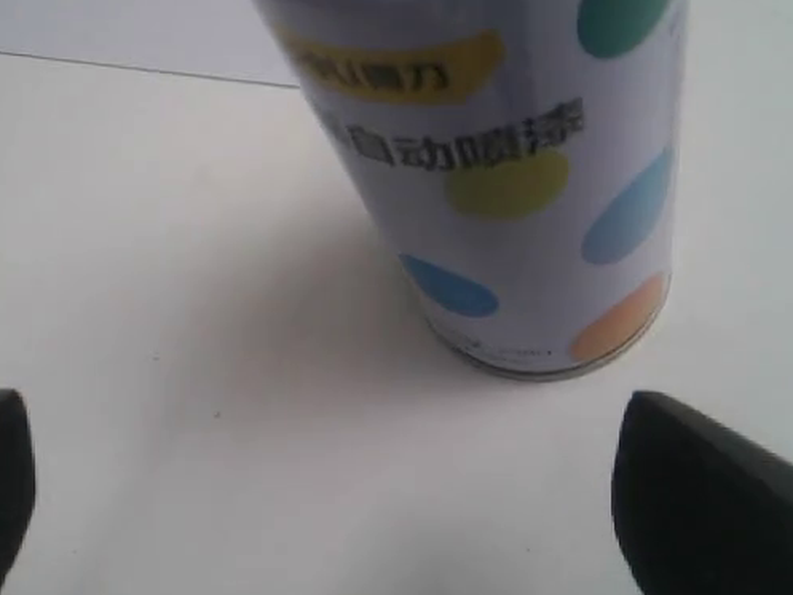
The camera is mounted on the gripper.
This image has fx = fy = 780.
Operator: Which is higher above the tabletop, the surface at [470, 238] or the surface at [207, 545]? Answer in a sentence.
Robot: The one that's higher is the surface at [470, 238].
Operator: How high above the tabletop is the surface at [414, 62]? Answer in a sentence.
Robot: Relative to the tabletop, the height of the surface at [414, 62] is 11.4 cm.
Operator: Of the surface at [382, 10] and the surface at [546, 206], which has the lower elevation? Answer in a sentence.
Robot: The one that's lower is the surface at [546, 206].
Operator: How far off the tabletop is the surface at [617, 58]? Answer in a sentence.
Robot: Relative to the tabletop, the height of the surface at [617, 58] is 10.0 cm.
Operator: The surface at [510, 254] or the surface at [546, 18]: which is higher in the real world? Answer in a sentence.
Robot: Of the surface at [510, 254] and the surface at [546, 18], the surface at [546, 18] is higher.
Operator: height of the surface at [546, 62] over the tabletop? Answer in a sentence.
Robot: Relative to the tabletop, the height of the surface at [546, 62] is 10.7 cm.
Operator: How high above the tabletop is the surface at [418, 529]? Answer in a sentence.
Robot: Measured up from the tabletop, the surface at [418, 529] is at 0.0 cm.
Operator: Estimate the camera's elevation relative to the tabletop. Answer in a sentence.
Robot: The camera is 18.5 cm above the tabletop.
